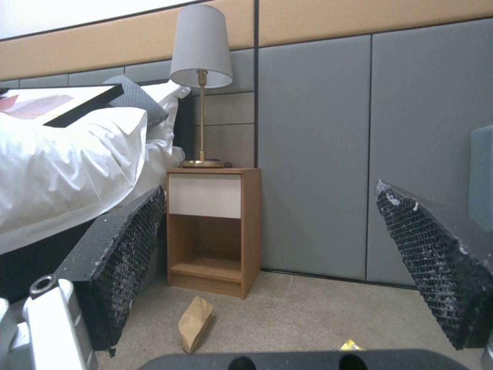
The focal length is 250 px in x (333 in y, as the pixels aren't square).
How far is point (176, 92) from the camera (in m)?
1.323
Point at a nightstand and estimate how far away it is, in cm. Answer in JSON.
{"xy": [212, 232], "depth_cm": 141.1}
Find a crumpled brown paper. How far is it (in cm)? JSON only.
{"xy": [194, 322], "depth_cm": 80.1}
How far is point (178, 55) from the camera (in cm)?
113.7
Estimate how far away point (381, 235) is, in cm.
117.8
